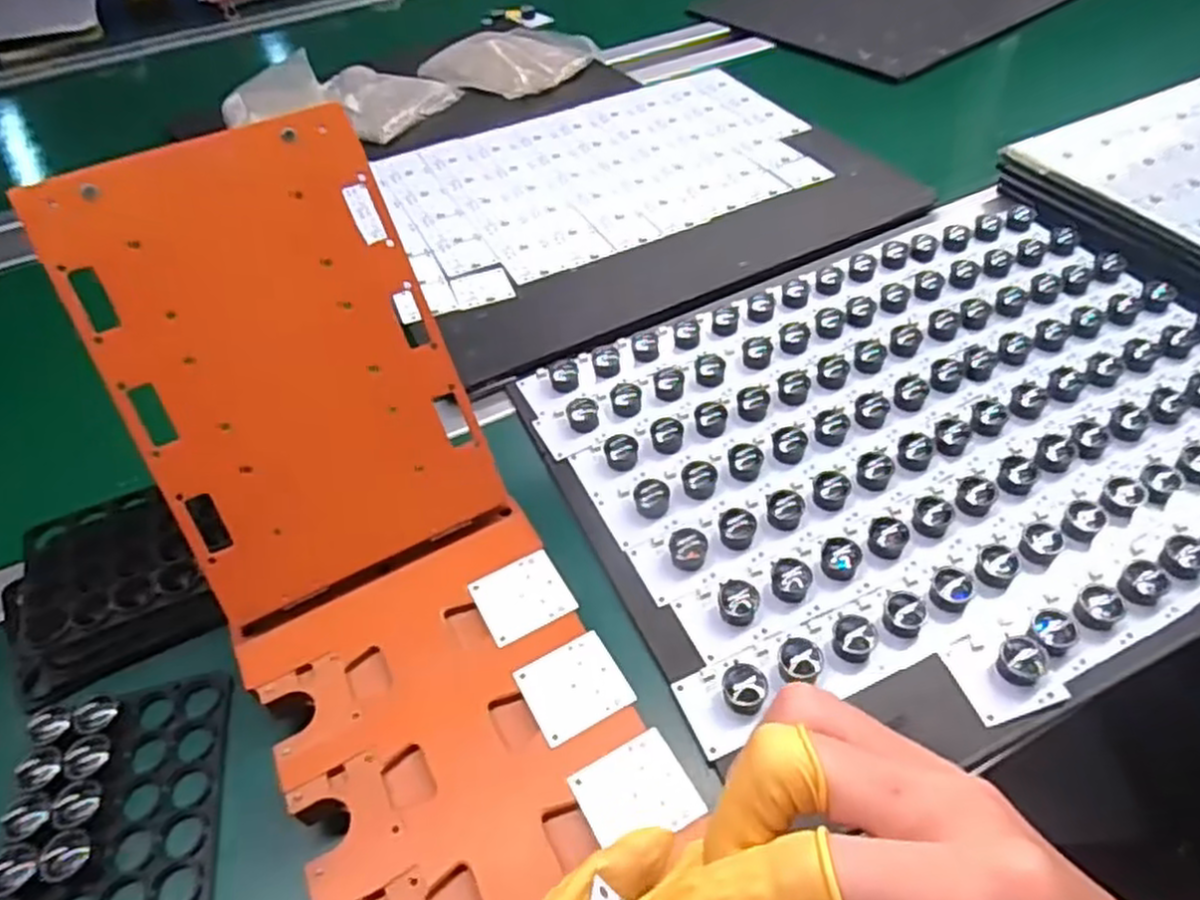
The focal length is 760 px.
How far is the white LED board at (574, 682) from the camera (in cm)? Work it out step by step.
Opposite edges: (531, 713), (618, 666)
True size ≈ 4.9 cm
Size in the image = √((618 - 531)² + (713 - 666)²) = 99 px
Distance = focal length × true size / size in the image = 760 × 4.9 / 99 = 37.6 cm
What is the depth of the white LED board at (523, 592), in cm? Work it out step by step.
Opposite edges: (481, 618), (561, 577)
True size ≈ 4.9 cm
Size in the image = √((561 - 481)² + (618 - 577)²) = 90 px
Distance = focal length × true size / size in the image = 760 × 4.9 / 90 = 41.4 cm
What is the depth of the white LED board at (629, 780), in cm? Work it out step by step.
Opposite edges: (588, 824), (683, 768)
True size ≈ 5.0 cm
Size in the image = √((683 - 588)² + (824 - 768)²) = 110 px
Distance = focal length × true size / size in the image = 760 × 5.0 / 110 = 34.5 cm
